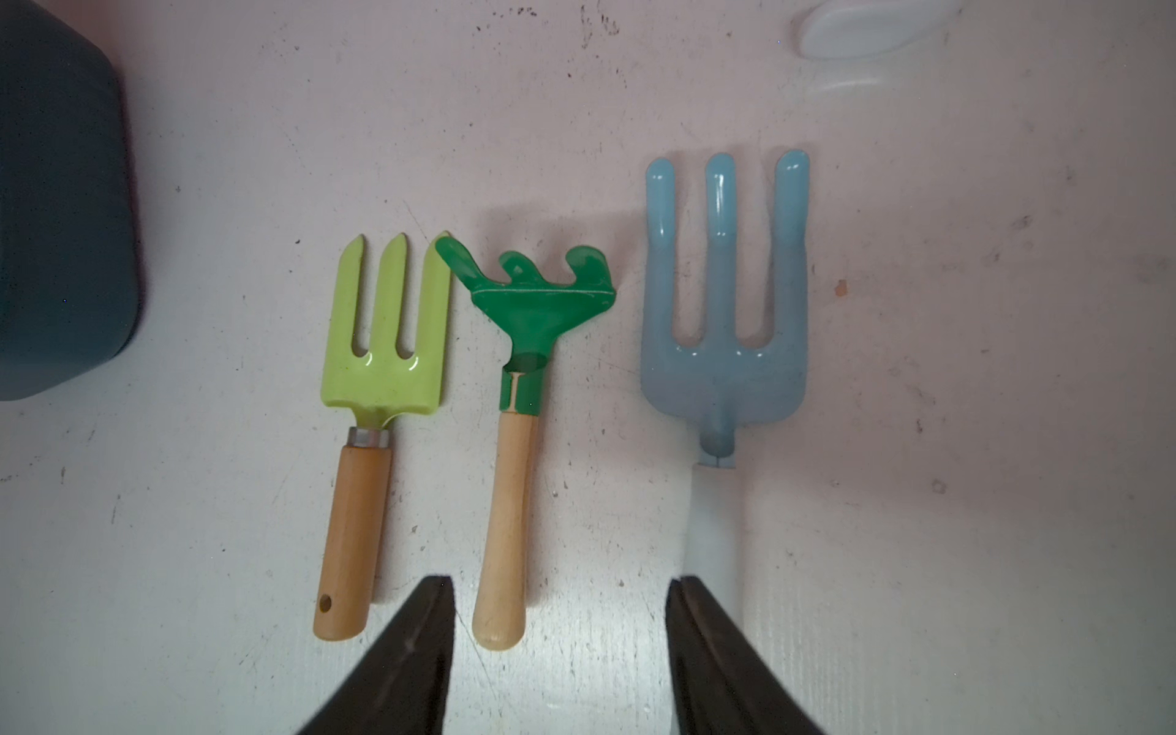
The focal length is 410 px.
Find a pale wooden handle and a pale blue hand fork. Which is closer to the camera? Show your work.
Pale wooden handle: pixel (365, 463), depth ≈ 19.5 cm
Pale blue hand fork: pixel (720, 384), depth ≈ 16.8 cm
Compare the depths: 16.8 < 19.5
Answer: pale blue hand fork
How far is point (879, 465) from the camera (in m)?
0.160
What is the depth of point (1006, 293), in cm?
15.5
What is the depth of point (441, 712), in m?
0.088
